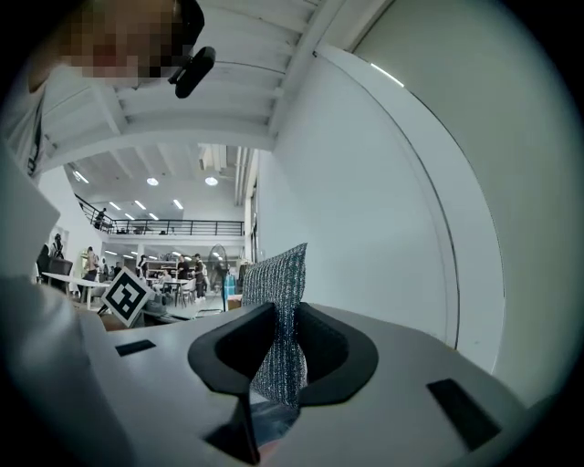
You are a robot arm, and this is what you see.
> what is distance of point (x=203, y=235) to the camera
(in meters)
It's 5.357 meters away.
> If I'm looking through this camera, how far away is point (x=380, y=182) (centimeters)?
That's 35.9 centimeters.
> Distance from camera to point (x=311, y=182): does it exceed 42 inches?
No.
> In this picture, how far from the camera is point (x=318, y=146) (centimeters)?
68.0 centimeters.
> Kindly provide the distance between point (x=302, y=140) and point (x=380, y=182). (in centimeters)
About 72.7 centimeters.
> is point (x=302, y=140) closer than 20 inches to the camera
No.
